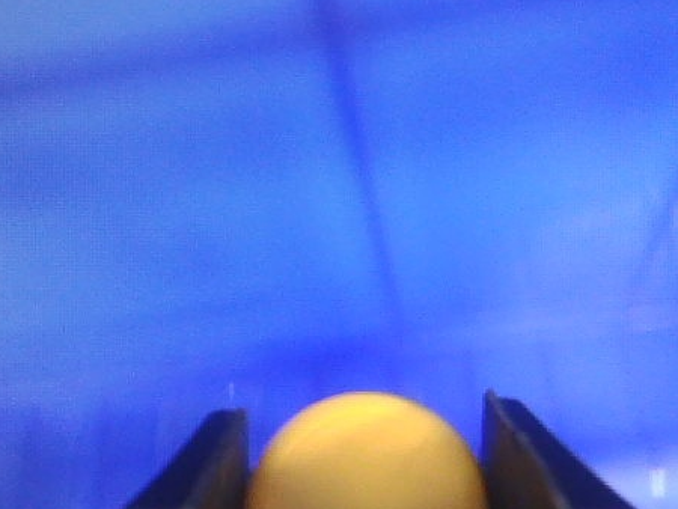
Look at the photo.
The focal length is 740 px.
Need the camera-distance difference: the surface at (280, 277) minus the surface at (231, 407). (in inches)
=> -1.9
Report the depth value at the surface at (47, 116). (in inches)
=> 4.8
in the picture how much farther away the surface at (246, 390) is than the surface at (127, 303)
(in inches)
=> 1.7
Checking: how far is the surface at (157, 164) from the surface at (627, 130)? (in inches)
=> 3.4
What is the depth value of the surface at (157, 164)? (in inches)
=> 5.3
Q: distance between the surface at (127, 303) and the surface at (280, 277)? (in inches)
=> 1.5
